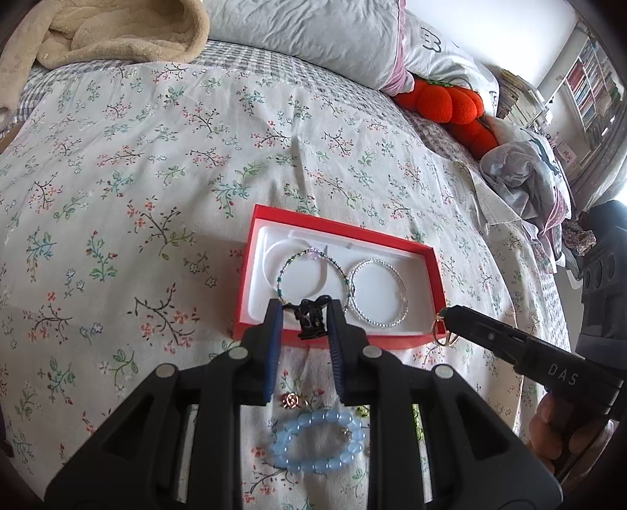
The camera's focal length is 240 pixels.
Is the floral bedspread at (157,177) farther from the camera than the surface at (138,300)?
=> Yes
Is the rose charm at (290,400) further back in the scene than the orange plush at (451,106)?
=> No
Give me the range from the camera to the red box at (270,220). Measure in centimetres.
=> 19.1 cm, roughly.
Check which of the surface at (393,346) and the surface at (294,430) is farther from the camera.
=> I think the surface at (393,346).
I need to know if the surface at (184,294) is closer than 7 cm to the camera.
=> No
